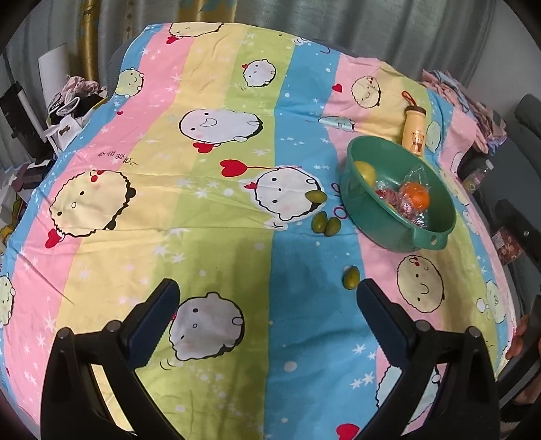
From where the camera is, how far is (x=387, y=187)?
320mm

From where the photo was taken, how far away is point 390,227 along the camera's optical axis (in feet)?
0.733

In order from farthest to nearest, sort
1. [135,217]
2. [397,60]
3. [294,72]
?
[397,60] → [294,72] → [135,217]

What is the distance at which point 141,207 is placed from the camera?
23.7 cm

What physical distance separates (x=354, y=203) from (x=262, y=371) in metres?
0.226

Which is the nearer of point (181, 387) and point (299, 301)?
point (181, 387)

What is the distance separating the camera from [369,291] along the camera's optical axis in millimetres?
94

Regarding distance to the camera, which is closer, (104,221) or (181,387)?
(181,387)

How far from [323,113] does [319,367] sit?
1.734 feet

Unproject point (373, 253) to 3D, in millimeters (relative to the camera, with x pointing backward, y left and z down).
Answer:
(-261, -139, 45)

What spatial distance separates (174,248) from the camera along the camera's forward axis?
21.5 cm

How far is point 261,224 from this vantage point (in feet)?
0.844

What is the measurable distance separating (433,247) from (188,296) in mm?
282

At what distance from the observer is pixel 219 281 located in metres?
0.206

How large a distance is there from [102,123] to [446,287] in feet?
2.366

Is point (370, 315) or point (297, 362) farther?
point (297, 362)

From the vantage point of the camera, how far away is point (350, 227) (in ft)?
0.928

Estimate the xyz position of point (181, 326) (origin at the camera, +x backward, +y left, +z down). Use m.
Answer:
(-0.168, 0.083, 0.100)

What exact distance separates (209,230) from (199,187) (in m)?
0.073

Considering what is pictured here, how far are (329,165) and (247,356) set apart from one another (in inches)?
12.60

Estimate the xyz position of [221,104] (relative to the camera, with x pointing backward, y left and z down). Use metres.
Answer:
(-0.443, 0.116, -0.275)

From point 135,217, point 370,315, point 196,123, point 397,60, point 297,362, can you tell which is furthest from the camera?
point 397,60

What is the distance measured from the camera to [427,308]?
0.213m
